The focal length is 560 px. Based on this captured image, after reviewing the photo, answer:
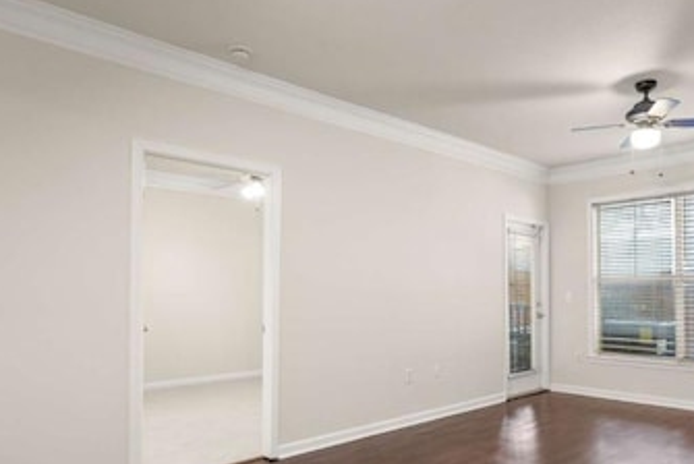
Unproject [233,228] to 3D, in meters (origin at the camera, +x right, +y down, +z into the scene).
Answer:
(-1.58, -0.01, 8.50)

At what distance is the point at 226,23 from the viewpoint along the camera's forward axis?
138 inches

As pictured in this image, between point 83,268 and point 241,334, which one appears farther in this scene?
point 241,334

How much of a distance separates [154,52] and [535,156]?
4.13m

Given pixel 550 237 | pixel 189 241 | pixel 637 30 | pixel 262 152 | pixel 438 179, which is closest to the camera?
pixel 637 30

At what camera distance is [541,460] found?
3.85 m

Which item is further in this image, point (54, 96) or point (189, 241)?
point (189, 241)

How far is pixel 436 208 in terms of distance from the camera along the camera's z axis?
18.1 feet

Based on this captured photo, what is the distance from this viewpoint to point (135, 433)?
356 centimetres

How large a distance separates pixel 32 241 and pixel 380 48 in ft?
7.61

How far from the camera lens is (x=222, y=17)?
3445mm

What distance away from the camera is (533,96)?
4.41m

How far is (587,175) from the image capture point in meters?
6.38

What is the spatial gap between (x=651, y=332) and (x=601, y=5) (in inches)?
162

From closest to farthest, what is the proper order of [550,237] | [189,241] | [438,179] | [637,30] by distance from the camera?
[637,30] → [438,179] → [550,237] → [189,241]

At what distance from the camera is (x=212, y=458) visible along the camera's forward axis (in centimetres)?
423

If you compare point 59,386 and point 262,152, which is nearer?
point 59,386

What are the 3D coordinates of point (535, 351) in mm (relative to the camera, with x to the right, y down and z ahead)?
(2331, 1465, 6577)

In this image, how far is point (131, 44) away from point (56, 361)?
6.33 ft

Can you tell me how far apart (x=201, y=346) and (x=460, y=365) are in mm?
3973

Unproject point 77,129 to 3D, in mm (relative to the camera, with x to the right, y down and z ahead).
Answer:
(-1515, -570, 3548)

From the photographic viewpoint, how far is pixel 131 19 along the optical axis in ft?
11.6

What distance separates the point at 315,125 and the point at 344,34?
3.91 feet
